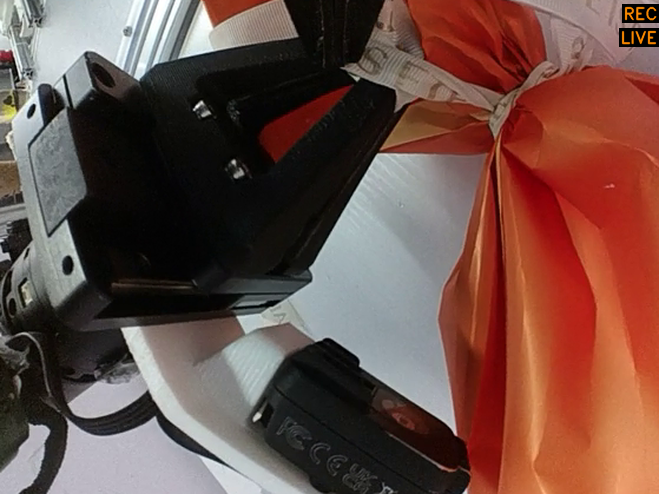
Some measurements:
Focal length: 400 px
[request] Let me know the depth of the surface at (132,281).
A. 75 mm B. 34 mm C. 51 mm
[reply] A
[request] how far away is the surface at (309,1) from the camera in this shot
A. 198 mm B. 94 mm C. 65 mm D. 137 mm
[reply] C
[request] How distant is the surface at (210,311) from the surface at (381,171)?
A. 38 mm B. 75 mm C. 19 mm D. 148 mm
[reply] D
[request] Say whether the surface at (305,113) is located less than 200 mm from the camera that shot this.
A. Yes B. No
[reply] A
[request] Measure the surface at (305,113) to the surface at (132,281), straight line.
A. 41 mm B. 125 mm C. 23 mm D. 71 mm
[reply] D
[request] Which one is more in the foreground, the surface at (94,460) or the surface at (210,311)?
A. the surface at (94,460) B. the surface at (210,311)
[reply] B
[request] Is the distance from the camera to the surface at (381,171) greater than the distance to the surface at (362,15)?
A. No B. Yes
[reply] B
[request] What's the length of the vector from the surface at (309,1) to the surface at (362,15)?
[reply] 11 mm.
